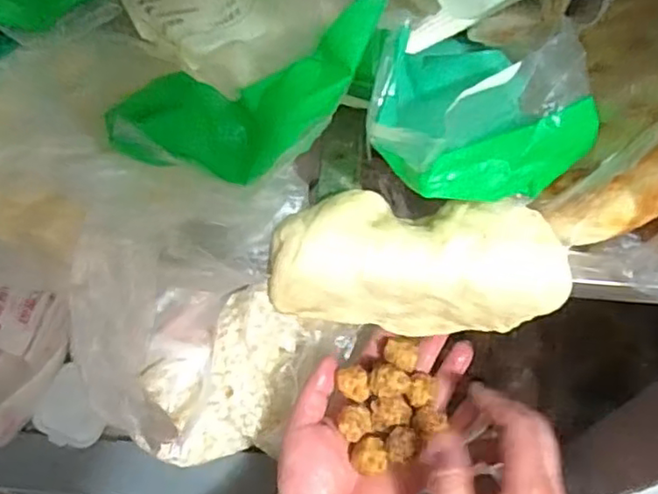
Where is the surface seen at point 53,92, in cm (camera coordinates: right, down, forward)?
(-10.7, -6.0, 24.6)

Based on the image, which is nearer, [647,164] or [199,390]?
[647,164]

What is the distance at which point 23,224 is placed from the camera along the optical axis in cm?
22.9

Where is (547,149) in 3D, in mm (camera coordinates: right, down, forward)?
(85, -38, 246)

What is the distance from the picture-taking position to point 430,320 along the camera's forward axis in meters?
0.29

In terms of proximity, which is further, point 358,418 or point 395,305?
point 358,418

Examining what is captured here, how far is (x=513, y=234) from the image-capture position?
0.26 m

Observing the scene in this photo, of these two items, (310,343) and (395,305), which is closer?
(395,305)

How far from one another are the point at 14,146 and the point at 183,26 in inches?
3.10

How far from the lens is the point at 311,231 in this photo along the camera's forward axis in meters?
0.26

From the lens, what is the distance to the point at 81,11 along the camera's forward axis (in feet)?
0.85

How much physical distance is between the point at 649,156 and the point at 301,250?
13.9 cm

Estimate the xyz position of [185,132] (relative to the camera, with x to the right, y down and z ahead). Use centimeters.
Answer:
(-5.1, -4.1, 22.7)

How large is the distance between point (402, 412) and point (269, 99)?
31.0 cm

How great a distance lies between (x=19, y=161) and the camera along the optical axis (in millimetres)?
230

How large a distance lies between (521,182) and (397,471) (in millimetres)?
281

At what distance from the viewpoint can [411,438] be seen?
17.86 inches

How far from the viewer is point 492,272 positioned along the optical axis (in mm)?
264

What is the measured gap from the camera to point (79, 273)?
0.23 m

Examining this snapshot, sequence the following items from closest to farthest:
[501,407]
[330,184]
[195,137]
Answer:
[195,137], [330,184], [501,407]

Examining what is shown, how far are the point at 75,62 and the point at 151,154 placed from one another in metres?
0.07

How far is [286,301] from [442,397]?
0.875 feet

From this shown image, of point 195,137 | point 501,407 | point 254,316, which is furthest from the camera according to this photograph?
point 254,316
